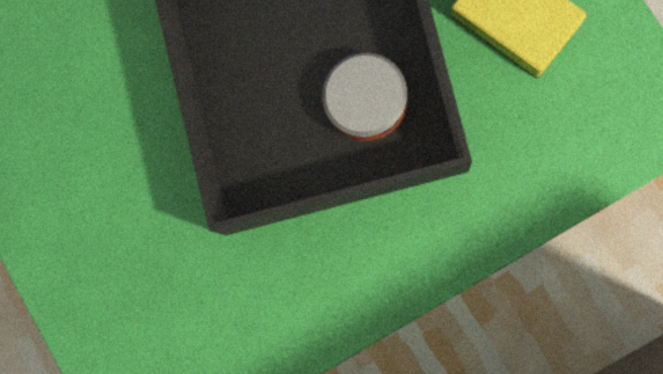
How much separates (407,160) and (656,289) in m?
0.749

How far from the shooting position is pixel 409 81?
92.2cm

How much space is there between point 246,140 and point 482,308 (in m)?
0.709

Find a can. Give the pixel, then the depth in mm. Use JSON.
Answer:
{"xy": [364, 96], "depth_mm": 889}

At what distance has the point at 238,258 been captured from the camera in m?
0.922

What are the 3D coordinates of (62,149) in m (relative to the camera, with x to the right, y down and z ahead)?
(-0.294, -0.041, 0.957)

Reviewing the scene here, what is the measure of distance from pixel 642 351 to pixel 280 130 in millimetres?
803

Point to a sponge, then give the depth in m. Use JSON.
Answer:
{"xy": [517, 14], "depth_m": 0.886}

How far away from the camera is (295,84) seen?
3.066ft

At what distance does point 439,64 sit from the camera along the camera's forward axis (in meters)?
0.853

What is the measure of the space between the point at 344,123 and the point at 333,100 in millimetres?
26

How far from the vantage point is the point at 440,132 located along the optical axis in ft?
2.994

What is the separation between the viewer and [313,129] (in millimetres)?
927

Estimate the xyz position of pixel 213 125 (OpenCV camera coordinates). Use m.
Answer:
(-0.126, -0.065, 0.939)

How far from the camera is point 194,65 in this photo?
94.9cm

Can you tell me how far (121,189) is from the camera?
37.20 inches
